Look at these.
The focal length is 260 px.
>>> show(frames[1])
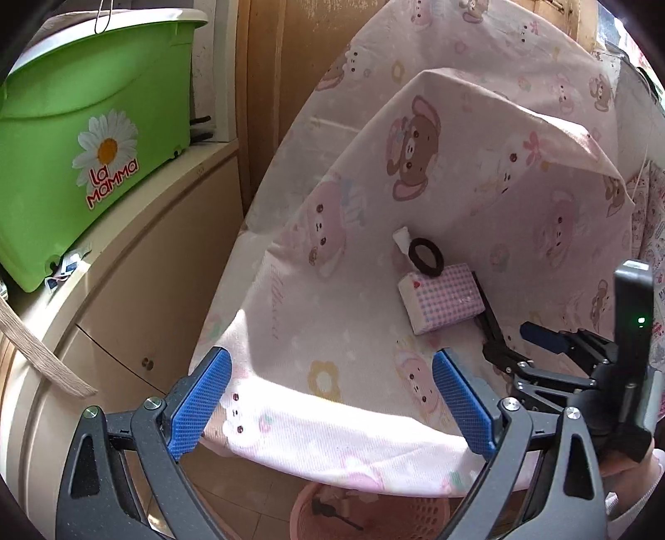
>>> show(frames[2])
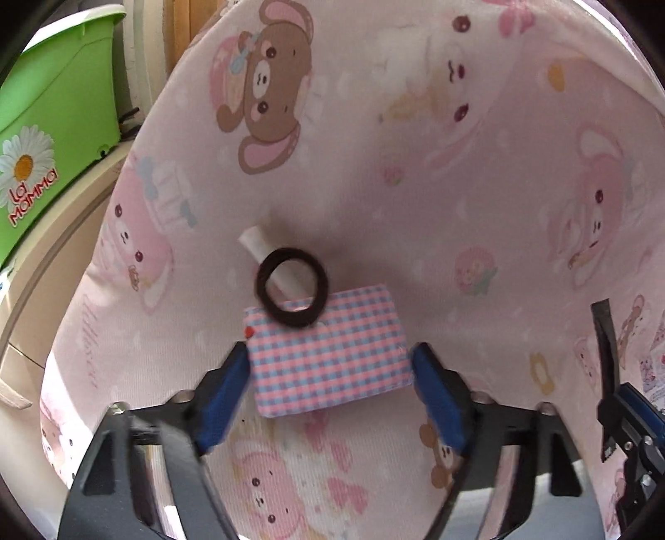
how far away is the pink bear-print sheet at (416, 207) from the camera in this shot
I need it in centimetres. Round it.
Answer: 11cm
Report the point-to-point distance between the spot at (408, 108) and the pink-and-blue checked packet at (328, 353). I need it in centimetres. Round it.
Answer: 10cm
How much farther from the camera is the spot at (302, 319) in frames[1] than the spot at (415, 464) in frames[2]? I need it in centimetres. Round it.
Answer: 10cm
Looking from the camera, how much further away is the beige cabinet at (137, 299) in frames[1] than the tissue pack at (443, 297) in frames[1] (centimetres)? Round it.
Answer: 9cm
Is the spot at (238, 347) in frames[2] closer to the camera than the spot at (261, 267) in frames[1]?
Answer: Yes
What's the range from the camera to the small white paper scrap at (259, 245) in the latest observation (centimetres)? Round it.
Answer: 13cm
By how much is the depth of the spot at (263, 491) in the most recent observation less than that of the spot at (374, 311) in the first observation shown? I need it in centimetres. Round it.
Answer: 13cm
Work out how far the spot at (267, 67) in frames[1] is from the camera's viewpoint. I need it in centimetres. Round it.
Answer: 43cm
